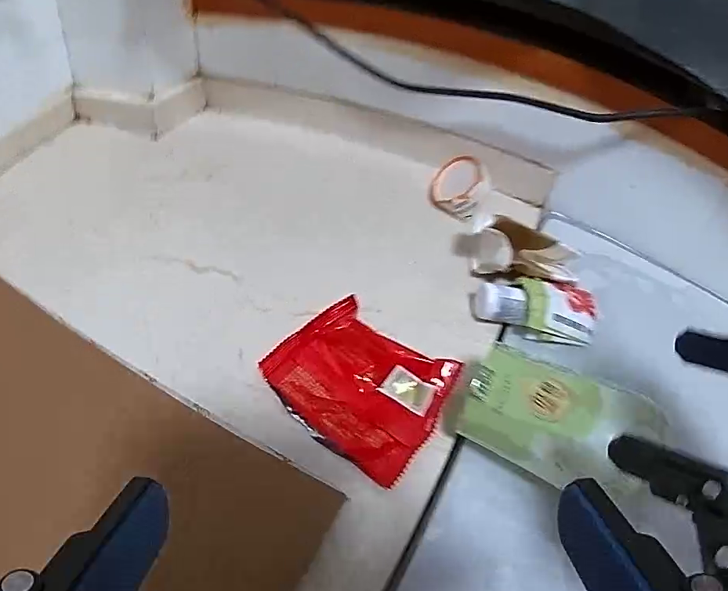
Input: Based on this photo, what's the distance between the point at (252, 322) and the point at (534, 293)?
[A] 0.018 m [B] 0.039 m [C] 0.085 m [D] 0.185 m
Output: D
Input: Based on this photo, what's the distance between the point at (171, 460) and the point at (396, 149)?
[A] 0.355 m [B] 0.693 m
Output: A
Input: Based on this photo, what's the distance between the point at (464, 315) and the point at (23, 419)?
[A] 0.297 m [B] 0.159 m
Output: A
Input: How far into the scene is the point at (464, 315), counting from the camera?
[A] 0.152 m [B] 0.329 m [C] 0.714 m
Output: B
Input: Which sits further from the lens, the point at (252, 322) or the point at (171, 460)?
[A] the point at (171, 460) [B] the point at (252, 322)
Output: B
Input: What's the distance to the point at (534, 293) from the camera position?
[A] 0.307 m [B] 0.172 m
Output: A
